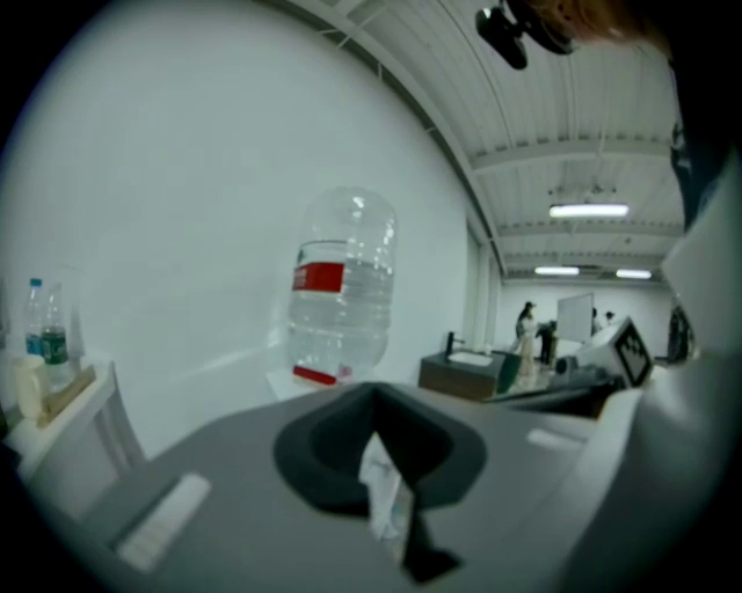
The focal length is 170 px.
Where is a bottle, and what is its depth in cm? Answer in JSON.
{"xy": [343, 272], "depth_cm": 30.9}
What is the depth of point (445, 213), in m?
1.328
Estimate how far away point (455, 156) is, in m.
1.490
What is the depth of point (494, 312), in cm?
354.1
